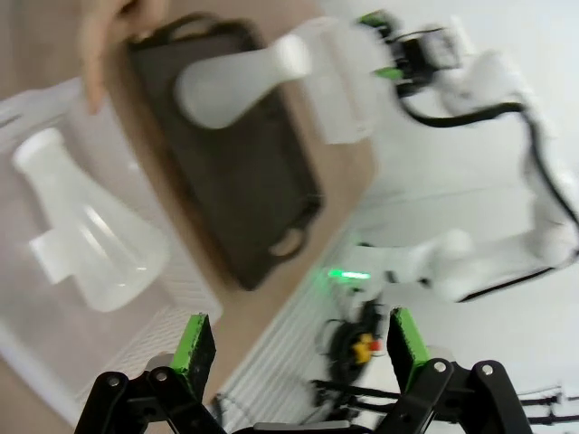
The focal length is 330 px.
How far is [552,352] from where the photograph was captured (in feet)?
5.20

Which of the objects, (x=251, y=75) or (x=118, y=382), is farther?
(x=251, y=75)

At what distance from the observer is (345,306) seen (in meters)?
1.04

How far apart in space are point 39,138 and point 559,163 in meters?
0.83

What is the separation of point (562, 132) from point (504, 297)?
1042mm

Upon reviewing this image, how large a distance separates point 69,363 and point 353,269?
0.86 m

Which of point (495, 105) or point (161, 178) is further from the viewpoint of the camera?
point (495, 105)

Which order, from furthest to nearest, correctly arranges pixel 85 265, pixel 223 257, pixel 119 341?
pixel 223 257, pixel 119 341, pixel 85 265

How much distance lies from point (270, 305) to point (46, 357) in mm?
359

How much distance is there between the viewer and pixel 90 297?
26.0 cm

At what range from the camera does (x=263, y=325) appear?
51.8cm

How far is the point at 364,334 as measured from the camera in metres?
1.06

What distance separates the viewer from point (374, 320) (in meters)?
1.19

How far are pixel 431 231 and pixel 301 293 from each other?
115.0 cm

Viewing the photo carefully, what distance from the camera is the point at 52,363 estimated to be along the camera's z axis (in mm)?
249

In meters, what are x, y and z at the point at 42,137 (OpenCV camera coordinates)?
(-0.220, -0.074, 0.228)

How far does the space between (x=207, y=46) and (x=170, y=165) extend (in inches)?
8.55

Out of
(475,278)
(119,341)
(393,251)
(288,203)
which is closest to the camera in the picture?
(119,341)

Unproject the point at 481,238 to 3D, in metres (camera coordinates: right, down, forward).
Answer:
(1.052, 0.093, 1.581)

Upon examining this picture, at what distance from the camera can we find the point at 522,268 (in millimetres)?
684

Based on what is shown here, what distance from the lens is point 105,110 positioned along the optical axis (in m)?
0.26

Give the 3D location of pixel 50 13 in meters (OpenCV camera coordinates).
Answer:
(-0.284, -0.247, 0.254)
